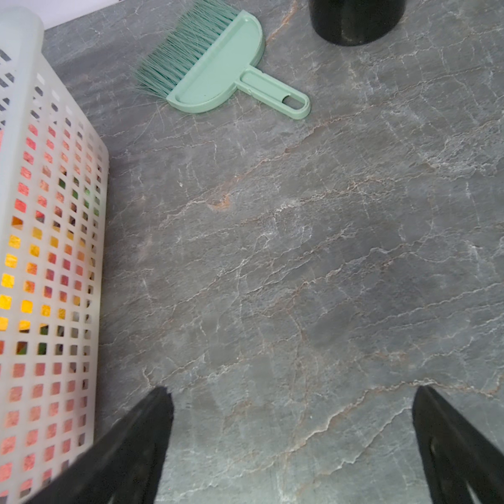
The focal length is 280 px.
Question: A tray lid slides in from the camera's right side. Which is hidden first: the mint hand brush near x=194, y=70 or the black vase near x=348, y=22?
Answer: The black vase

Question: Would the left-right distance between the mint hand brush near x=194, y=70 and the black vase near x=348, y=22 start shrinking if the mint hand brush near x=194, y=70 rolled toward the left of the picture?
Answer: No

